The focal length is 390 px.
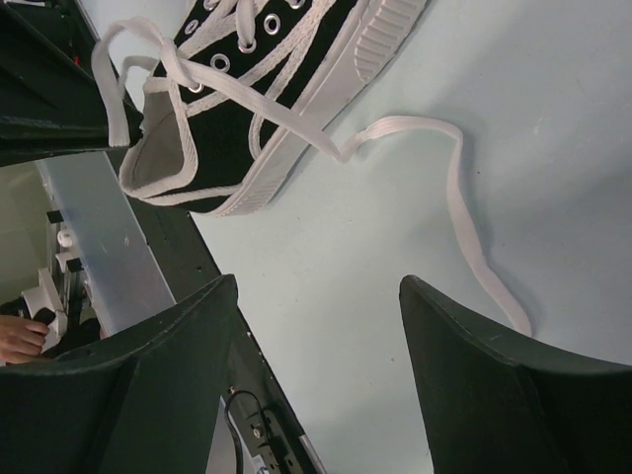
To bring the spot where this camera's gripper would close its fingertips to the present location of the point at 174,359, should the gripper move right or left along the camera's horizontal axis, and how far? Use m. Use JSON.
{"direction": "left", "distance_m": 0.032}

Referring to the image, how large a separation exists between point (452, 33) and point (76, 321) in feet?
3.561

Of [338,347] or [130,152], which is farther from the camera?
[338,347]

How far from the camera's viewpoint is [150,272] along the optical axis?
501mm

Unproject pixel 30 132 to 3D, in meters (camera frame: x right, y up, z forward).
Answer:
(-0.138, 0.051, 0.182)

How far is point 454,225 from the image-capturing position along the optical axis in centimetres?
18.6

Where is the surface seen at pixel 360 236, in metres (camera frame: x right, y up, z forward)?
(0.024, 0.002, 0.232)

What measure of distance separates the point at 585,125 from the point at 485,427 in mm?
121

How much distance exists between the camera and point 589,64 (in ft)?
0.443

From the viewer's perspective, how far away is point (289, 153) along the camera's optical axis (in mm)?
229

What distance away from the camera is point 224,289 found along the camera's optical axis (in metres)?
0.133

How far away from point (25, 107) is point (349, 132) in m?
0.157

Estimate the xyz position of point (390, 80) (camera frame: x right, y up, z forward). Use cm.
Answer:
(3.5, 7.9, 19.2)

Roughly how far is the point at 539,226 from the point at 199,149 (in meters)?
0.165

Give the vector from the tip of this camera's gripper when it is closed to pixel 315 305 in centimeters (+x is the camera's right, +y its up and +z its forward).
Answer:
(-0.2, -3.1, 13.0)

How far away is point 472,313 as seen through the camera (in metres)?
0.102

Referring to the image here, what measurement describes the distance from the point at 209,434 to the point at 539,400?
9.6 centimetres

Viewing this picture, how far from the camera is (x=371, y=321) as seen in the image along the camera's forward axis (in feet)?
0.795

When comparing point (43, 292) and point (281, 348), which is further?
point (43, 292)

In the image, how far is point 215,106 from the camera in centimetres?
18.7

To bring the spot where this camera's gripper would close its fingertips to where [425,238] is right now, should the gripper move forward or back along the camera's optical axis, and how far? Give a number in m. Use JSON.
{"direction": "forward", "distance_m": 0.051}

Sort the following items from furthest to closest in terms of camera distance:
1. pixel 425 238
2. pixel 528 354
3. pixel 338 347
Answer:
pixel 338 347 > pixel 425 238 > pixel 528 354

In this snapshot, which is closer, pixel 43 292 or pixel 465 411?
pixel 465 411

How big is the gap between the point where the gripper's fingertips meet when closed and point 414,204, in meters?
0.079

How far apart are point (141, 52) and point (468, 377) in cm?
42.3

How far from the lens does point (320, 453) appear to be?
1.058ft

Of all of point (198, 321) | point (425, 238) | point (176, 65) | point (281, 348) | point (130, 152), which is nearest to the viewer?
point (198, 321)
